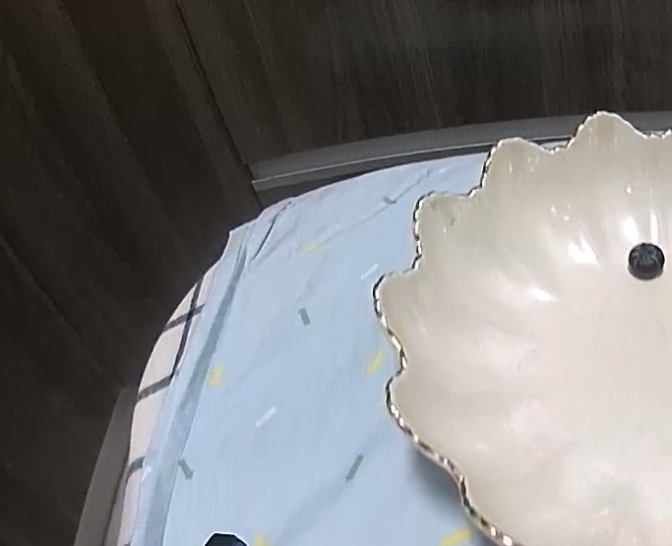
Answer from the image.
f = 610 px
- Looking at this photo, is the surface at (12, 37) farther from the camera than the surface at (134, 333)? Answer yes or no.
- no
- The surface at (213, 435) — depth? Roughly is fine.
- 32 centimeters
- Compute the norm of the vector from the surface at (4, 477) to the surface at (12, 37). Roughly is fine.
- 53 centimeters
